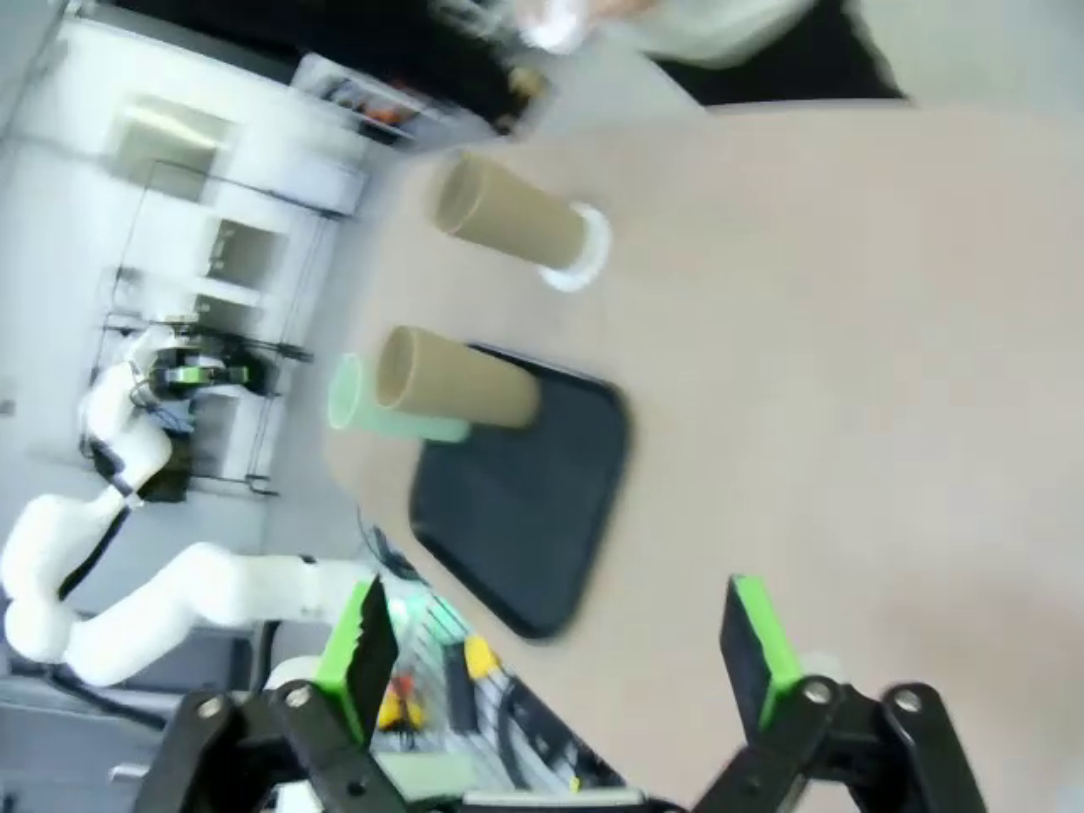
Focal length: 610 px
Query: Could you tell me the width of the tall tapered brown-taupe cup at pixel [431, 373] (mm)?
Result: approximately 69 mm
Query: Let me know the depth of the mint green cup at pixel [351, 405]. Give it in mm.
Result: approximately 687 mm
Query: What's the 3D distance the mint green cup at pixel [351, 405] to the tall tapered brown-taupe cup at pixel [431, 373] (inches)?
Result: approximately 7.1 in
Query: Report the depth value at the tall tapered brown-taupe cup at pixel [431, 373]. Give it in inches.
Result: approximately 21.8 in
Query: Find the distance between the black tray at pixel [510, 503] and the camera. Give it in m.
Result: approximately 0.657 m
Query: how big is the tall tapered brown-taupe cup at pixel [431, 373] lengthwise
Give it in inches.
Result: approximately 6.6 in
